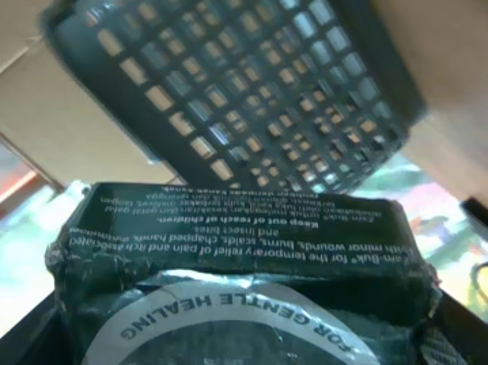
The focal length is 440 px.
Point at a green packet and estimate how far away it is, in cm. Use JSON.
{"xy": [246, 288], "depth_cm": 6.6}
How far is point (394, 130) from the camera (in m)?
0.53
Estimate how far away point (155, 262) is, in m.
0.07
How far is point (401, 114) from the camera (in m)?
0.52
